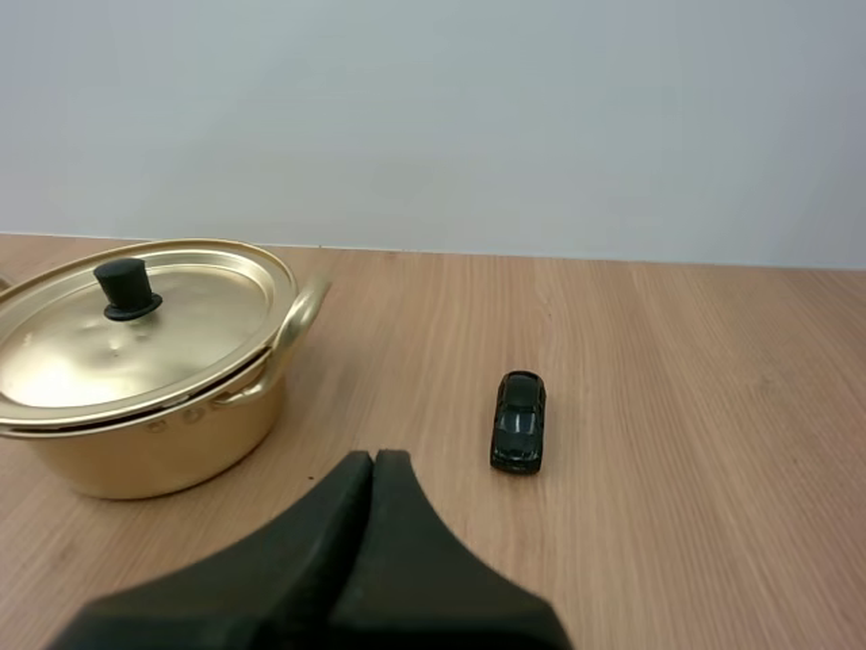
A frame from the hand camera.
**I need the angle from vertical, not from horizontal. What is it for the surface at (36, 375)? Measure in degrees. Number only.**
80

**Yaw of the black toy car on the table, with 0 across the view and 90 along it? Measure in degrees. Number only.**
78

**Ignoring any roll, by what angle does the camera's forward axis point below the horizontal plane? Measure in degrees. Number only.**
34

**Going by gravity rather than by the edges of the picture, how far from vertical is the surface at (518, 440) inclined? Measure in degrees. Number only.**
79

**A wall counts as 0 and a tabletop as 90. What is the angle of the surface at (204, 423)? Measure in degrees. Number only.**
13

